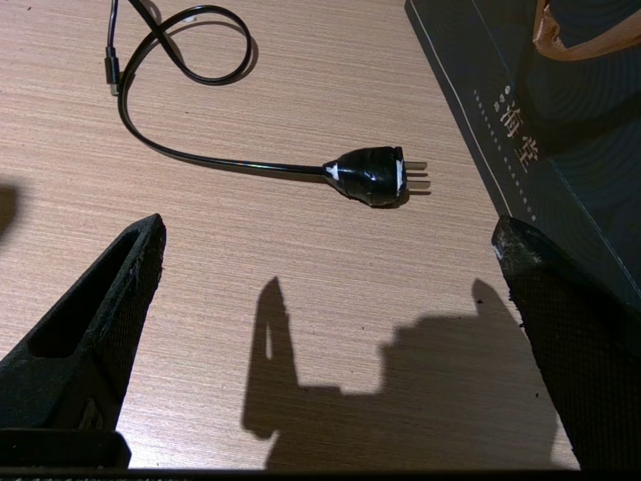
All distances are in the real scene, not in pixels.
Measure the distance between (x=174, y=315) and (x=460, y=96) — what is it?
21.9 centimetres

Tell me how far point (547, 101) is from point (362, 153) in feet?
0.300

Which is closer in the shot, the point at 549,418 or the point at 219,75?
the point at 549,418

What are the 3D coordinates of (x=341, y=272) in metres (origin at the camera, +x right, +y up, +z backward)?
(0.011, -0.017, -0.235)

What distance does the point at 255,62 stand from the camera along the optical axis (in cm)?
29.5

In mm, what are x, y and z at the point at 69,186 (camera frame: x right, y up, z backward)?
(-144, 31, -236)

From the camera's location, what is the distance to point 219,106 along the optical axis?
27.4 centimetres

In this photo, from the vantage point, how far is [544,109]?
8.30 inches

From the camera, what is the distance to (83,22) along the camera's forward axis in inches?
11.62

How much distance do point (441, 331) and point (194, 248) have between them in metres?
0.137

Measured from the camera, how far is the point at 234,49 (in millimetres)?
298

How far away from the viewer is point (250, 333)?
21.4 centimetres

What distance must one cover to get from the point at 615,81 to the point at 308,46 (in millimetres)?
199

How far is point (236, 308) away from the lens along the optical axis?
8.60 inches

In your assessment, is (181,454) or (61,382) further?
(181,454)

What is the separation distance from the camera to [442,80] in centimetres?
29.8

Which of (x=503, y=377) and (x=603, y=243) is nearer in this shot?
(x=603, y=243)

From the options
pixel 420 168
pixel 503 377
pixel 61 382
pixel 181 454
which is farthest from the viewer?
pixel 420 168

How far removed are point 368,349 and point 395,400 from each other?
0.089ft

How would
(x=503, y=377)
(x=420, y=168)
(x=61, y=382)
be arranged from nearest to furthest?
1. (x=61, y=382)
2. (x=503, y=377)
3. (x=420, y=168)

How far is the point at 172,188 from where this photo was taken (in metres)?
0.244

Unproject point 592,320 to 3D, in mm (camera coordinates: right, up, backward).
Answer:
(52, -15, -85)

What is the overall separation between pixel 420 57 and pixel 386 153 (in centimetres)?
11.7
